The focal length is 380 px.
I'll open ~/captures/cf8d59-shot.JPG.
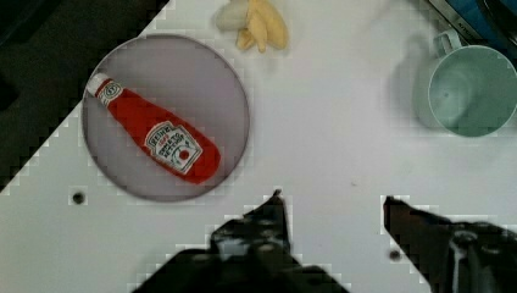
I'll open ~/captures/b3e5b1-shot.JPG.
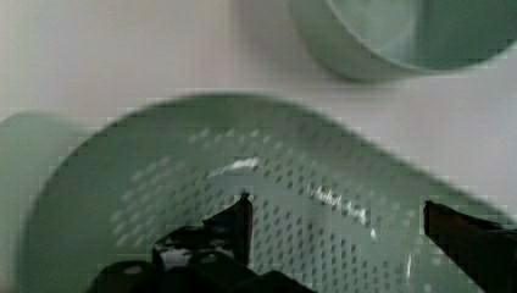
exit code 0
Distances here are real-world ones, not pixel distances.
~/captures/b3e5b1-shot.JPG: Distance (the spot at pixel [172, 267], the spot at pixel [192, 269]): 0.7 cm
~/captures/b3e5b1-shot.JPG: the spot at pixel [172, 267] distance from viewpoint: 10.3 cm
